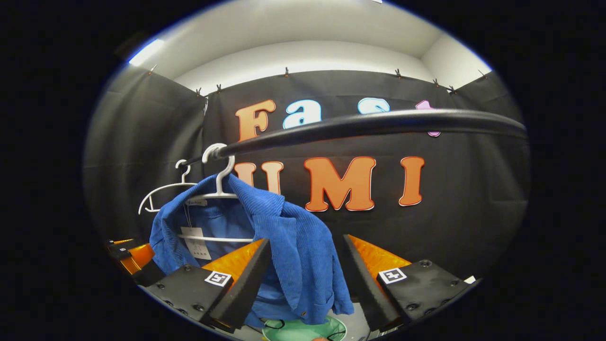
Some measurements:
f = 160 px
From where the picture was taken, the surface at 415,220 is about 0.732 m away.
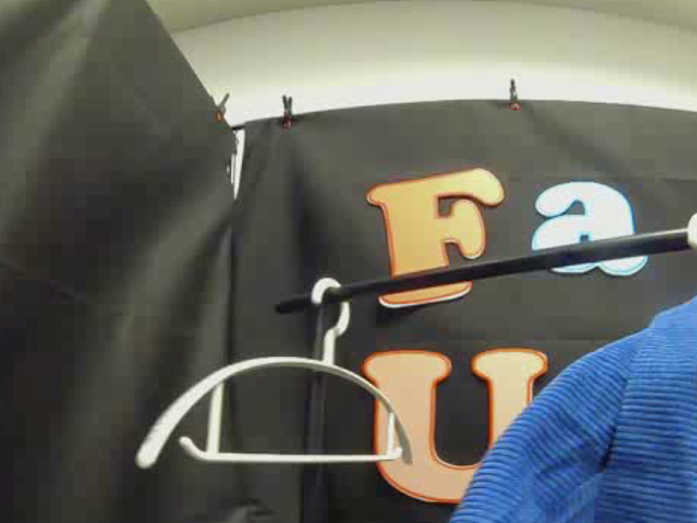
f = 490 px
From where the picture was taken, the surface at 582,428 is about 0.183 m away.
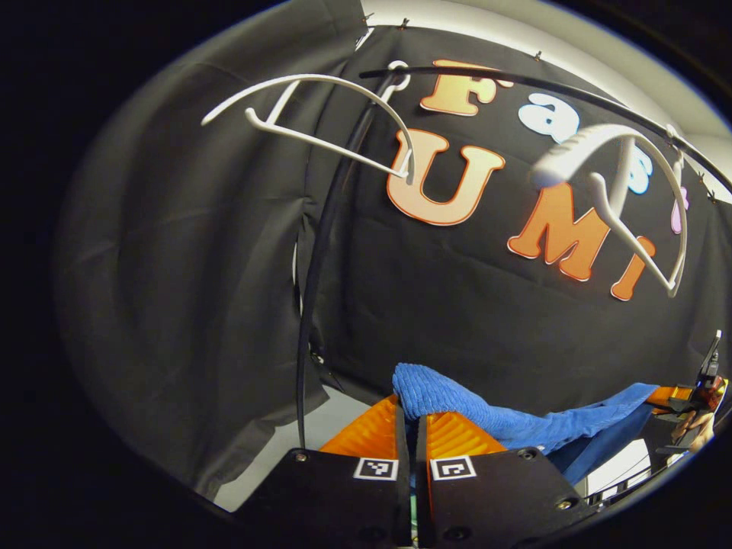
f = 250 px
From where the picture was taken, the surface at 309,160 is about 0.679 m away.
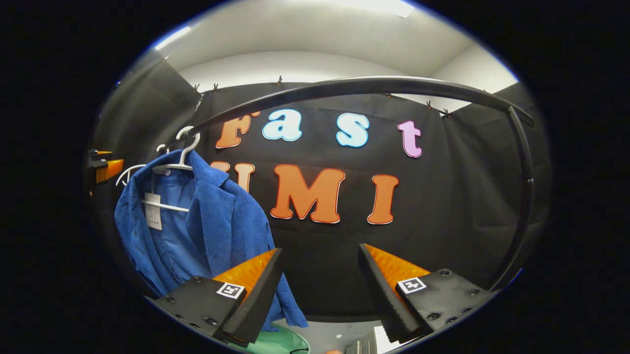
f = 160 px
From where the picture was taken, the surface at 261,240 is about 0.288 m away.
